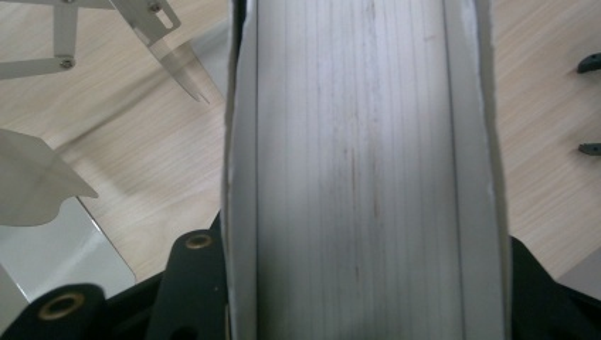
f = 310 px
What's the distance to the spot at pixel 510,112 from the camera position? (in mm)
It's roughly 307 millimetres from the lens.

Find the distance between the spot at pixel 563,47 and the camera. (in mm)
Roughly 315 millimetres.

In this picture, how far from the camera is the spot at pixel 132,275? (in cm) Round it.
Approximately 28 centimetres.

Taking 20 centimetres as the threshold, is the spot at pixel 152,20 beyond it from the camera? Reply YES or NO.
YES

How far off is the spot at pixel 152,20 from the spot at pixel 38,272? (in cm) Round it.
I'd say 25 centimetres.

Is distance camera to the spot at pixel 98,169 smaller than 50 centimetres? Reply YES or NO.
YES

